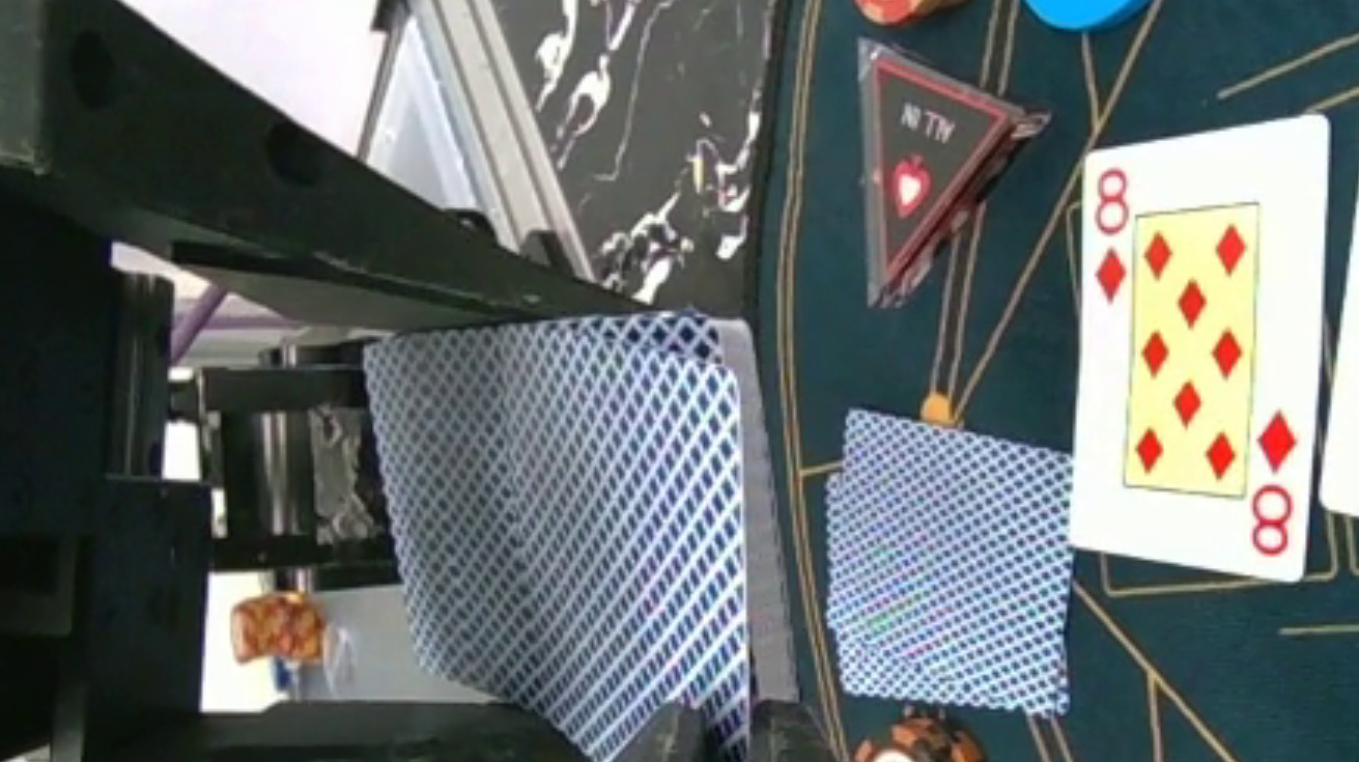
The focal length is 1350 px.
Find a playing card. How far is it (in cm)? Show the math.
Location: (1205, 206)
Edge pixels: (1191, 564), (1207, 135)
Size in the image = √((1207 - 1191)² + (564 - 135)²) = 429 px
Physical size ≈ 8.7 cm
Distance = focal length × physical size / size in the image = 1350 × 8.7 / 429 = 27.4 cm
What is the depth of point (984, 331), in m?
0.332
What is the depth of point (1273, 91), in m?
0.259
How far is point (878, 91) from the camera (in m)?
0.347
